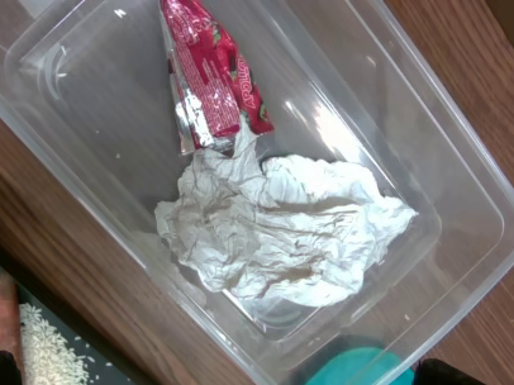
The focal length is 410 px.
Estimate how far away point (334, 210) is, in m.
0.304
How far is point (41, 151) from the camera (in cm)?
19.9
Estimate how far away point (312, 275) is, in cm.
29.4
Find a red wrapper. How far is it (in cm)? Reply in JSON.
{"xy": [214, 90], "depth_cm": 27.2}
